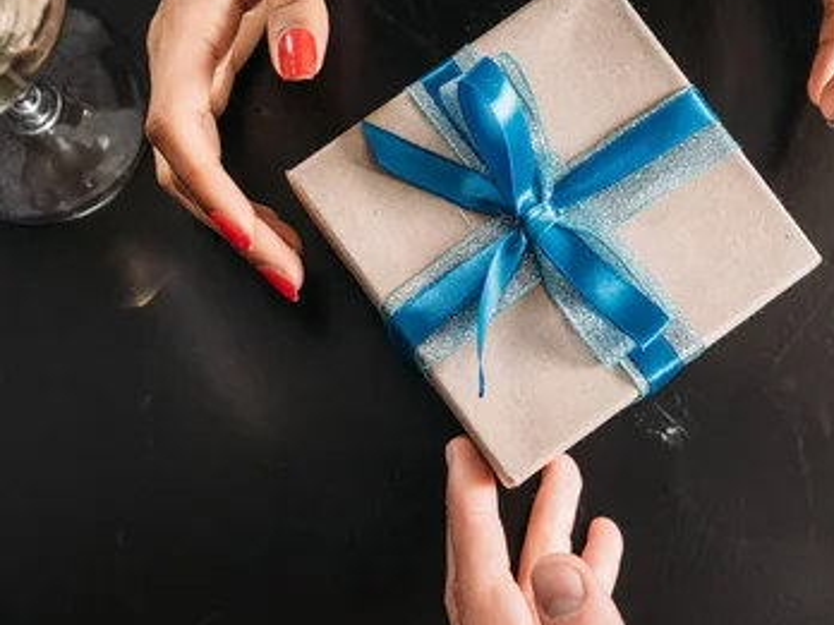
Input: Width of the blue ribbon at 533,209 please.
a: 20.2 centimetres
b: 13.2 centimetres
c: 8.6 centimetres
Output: b
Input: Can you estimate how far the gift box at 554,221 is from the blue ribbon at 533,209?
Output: 0.8 centimetres
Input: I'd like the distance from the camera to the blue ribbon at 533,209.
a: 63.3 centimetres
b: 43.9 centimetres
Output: a
